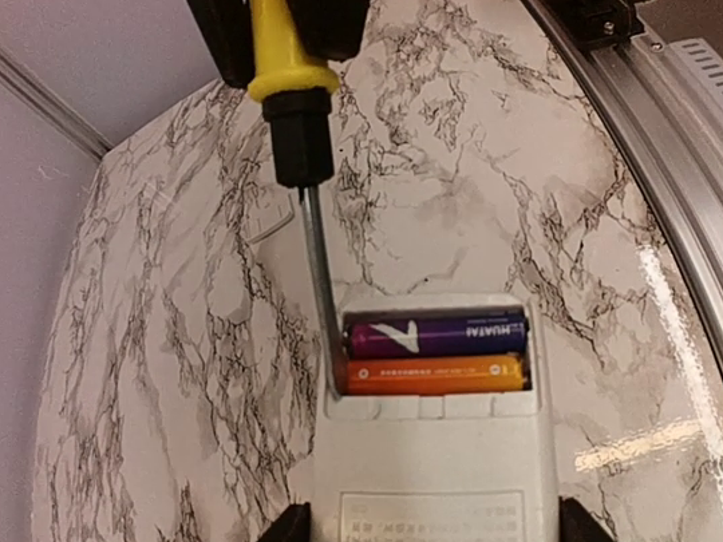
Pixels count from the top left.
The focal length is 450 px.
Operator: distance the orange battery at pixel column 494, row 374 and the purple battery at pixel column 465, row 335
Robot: 1.2 cm
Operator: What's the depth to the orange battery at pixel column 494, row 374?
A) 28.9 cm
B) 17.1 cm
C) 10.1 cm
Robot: C)
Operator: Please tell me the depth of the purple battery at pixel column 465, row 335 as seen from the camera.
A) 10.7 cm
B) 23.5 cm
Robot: A)
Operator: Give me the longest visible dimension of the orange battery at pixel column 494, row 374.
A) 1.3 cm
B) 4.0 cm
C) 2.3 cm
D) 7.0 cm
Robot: B)
